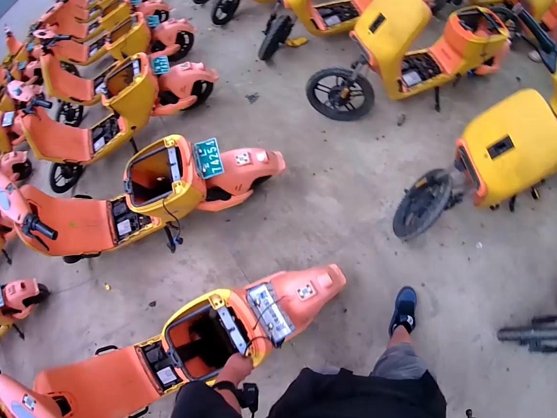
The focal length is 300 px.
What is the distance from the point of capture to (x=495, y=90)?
138.0cm

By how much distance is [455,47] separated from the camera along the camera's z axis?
1134 millimetres

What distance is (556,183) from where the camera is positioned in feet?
3.58

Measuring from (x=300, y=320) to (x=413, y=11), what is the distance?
1190mm

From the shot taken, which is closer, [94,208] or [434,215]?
[434,215]

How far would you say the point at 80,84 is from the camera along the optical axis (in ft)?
5.87

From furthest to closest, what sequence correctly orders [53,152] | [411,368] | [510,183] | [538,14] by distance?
[53,152], [538,14], [510,183], [411,368]

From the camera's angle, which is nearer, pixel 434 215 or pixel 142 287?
pixel 434 215

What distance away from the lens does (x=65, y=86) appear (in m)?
1.75

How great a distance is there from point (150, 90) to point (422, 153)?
1531 millimetres

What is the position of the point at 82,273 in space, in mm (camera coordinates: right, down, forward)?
(-1292, 400, 1588)

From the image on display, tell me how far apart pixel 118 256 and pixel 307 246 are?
3.653 feet

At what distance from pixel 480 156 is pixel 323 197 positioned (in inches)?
32.16

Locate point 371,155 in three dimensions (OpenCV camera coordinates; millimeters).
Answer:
(487, -284, 1493)

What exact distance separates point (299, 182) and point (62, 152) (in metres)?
1.56

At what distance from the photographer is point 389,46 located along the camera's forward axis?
0.99m

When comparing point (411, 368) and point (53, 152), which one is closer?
point (411, 368)

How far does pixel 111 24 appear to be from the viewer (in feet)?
6.22

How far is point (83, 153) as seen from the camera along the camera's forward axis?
1.60 meters

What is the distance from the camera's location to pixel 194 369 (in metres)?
0.86

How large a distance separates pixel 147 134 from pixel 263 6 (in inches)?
55.40

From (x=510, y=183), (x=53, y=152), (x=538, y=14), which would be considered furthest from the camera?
(x=53, y=152)

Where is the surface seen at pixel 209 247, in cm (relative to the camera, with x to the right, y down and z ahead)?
(-35.6, 19.7, 149.4)
